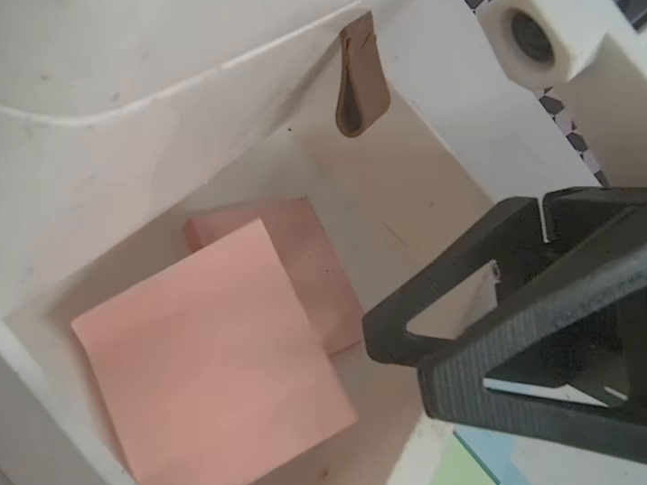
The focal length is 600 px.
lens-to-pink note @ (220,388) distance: 0.233 m
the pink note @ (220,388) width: 0.083 m
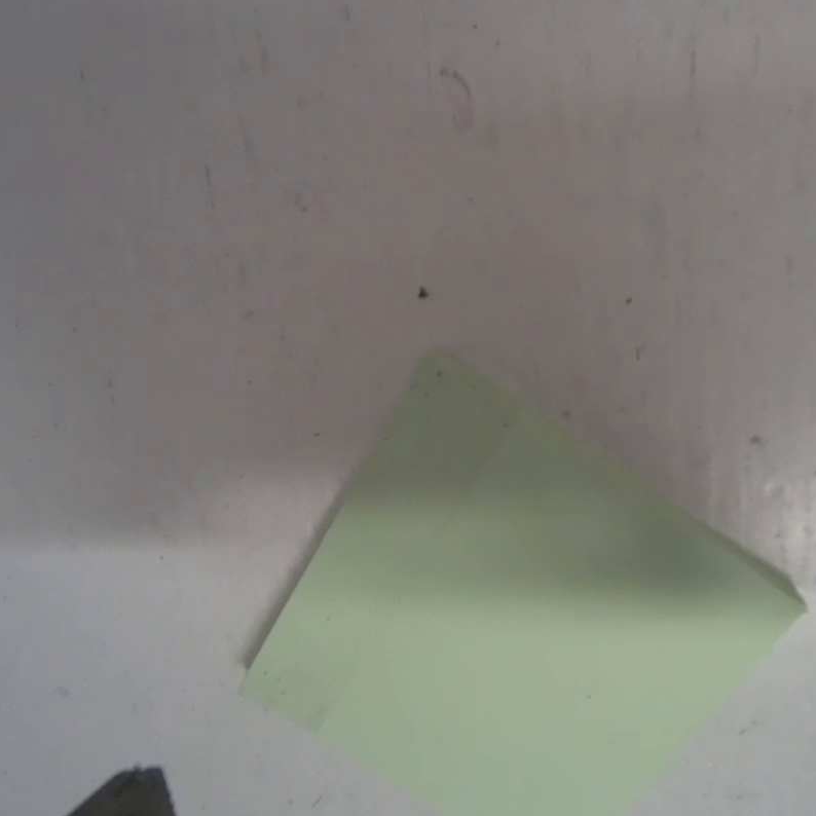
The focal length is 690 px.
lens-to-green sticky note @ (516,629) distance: 0.135 m
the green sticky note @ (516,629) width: 0.081 m
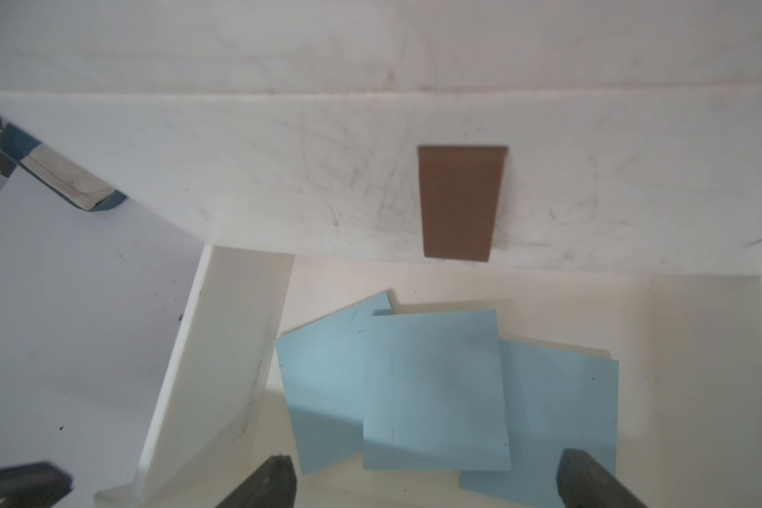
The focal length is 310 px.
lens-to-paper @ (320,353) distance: 0.199 m
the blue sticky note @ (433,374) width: 0.076 m
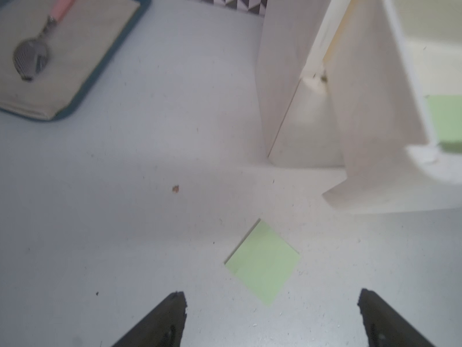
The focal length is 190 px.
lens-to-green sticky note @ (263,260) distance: 0.277 m
